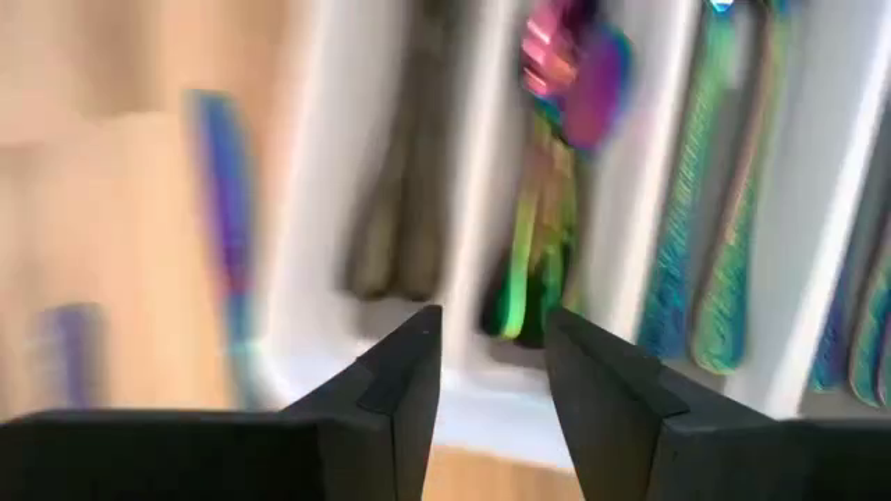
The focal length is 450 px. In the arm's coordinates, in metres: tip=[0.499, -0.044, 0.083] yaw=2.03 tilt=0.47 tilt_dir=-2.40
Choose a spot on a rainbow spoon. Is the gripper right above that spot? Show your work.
Rainbow spoon: at (660, 334)
Spot straight below the gripper: (500, 322)
Offset right in the picture ≈ 0.059 m
Offset up in the picture ≈ -0.005 m
Picture right, in the arm's axes = (cos(yaw), sin(yaw)) = (cos(2.03), sin(2.03)) = (-0.443, 0.896)
Picture up, in the arm's axes = (-sin(yaw), cos(yaw)) = (-0.896, -0.443)
Move = offset right × picture right + offset up × picture up = 0.059 × (-0.443, 0.896) + (-0.005) × (-0.896, -0.443) = (-0.022, 0.055) m
Goal = tip + move = (0.499, -0.044) + (-0.022, 0.055) = (0.477, 0.011) m
Length of the move = √((-0.022)² + 0.055²) = 0.059 m
Lined up (within 0.02 m)? 0.059 ≥ 0.02, so no
